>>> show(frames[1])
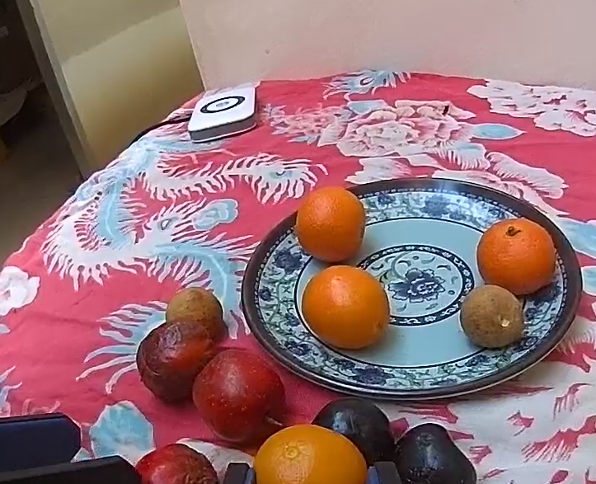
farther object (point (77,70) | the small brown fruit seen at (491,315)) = Point (77,70)
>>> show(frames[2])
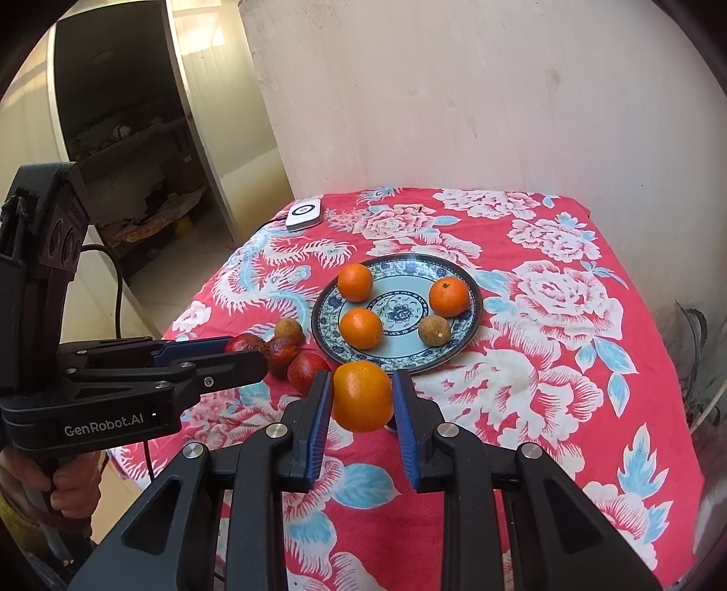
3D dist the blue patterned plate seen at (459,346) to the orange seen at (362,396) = 10 cm
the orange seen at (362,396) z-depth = 11 cm
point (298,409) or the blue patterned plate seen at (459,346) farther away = The blue patterned plate seen at (459,346)
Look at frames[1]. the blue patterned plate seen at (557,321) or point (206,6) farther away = Point (206,6)
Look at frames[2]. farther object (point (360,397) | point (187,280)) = Point (187,280)
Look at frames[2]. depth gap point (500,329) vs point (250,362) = 7 cm
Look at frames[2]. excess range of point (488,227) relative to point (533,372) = 16 cm
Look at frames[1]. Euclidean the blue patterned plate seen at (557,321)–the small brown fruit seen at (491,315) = 3 cm
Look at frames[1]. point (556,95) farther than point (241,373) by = 24 cm
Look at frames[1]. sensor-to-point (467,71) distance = 46 cm
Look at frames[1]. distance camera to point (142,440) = 18 cm
